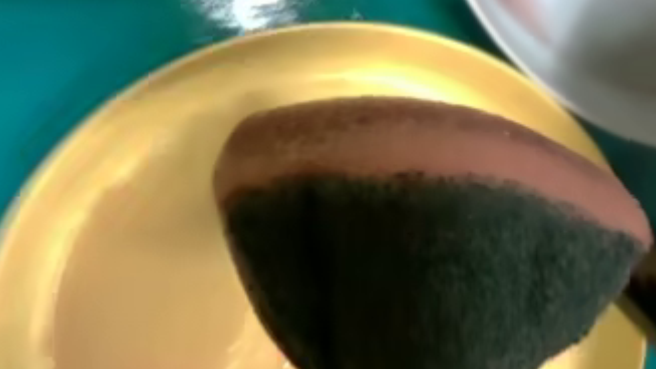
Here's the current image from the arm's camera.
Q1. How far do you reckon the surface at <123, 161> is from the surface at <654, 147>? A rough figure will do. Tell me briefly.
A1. About 15 cm, straight-line.

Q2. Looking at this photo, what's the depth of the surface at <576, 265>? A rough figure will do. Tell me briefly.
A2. About 8 cm.

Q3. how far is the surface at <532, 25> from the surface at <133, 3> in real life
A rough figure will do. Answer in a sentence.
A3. It comes to 11 cm.

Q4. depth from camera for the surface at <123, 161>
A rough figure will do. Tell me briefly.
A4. 18 cm.

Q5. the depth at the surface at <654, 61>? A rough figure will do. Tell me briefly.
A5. Close to 19 cm.

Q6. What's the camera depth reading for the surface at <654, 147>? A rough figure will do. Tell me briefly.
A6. Roughly 19 cm from the viewpoint.

